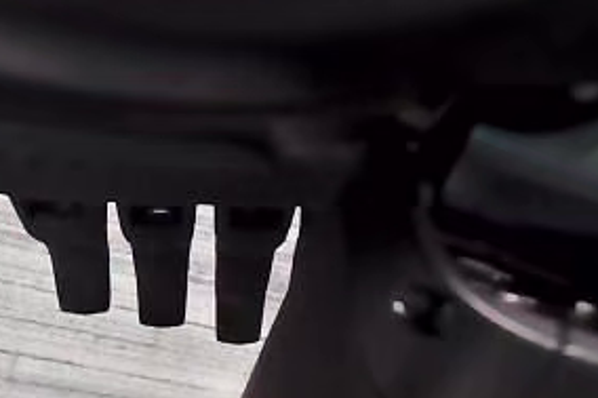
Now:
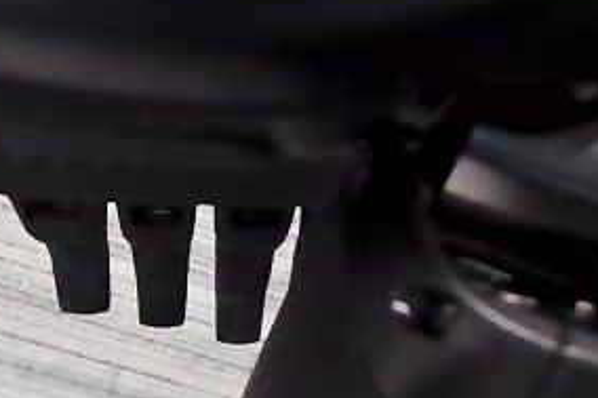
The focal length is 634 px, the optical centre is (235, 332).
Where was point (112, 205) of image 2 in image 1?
on the gripper
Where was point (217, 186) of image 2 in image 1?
on the gripper
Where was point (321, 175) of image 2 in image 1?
on the gripper
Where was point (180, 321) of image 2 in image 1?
on the gripper
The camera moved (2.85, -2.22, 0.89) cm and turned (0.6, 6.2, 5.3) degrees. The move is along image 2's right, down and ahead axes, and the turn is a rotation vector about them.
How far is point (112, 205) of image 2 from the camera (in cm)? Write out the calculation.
In image 1: it moves with the camera, so can't triangulate
Depth by eye ≈ 6.4 cm
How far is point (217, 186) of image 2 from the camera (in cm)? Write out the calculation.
In image 1: it moves with the camera, so can't triangulate
Depth by eye ≈ 6.6 cm
